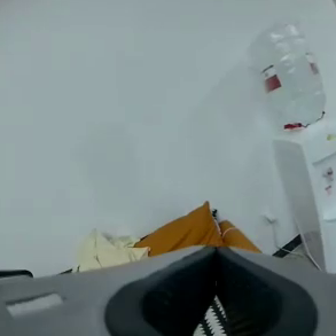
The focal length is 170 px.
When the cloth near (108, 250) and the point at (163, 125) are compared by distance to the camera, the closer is the cloth near (108, 250).
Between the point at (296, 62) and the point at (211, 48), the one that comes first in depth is the point at (296, 62).
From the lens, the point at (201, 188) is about 833 mm away.
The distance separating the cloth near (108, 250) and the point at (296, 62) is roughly 1055 mm.
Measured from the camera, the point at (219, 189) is 840 mm away.
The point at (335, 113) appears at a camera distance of 829 mm.
